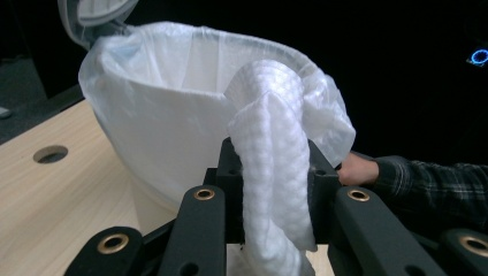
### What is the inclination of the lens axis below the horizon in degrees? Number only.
38

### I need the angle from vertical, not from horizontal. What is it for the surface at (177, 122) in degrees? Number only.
9

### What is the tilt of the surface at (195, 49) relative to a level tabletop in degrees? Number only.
68

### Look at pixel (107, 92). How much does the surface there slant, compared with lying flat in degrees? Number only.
72

